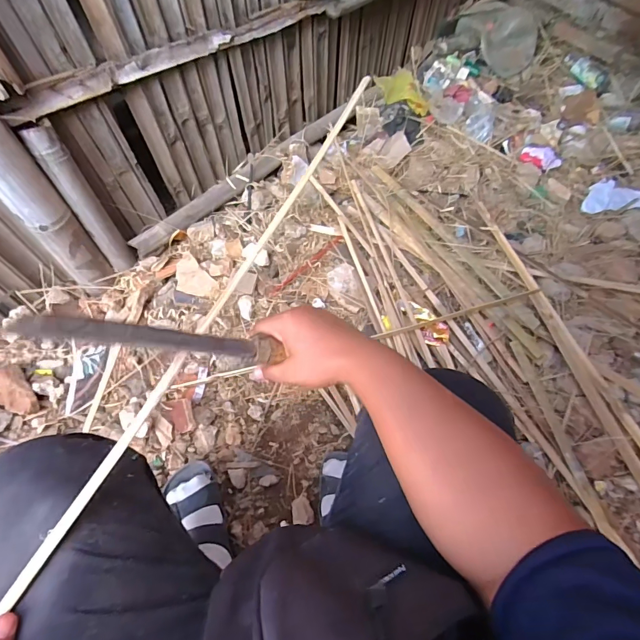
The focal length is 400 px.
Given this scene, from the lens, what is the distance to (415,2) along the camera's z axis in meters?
1.16

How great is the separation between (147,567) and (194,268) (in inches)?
24.05

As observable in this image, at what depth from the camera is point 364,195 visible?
1.02 metres

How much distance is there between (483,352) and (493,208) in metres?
0.42

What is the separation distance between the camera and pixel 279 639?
0.837 ft

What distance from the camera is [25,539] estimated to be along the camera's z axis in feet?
1.13

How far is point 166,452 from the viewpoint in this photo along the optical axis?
0.76m

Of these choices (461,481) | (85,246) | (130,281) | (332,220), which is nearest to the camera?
(461,481)

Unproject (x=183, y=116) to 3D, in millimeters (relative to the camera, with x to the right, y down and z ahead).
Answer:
(-278, -415, 825)

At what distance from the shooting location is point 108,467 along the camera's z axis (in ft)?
1.21

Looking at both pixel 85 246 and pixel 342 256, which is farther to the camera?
pixel 342 256

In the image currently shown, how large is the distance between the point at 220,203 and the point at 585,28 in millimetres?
1273

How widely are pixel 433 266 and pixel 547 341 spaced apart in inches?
11.47

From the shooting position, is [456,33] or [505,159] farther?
[456,33]

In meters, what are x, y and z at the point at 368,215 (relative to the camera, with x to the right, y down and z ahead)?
(0.116, -0.251, 0.972)

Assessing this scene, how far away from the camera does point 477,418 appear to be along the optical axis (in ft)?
1.14

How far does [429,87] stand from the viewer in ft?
3.98

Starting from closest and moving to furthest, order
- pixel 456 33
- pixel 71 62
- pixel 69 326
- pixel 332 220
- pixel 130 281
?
pixel 69 326 < pixel 71 62 < pixel 130 281 < pixel 332 220 < pixel 456 33

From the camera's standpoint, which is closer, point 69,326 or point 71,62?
point 69,326

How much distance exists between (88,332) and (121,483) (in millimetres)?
158

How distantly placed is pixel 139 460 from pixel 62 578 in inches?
4.73

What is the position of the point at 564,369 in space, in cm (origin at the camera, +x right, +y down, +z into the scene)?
(51.1, 10.3, 84.2)

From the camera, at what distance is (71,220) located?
2.405ft
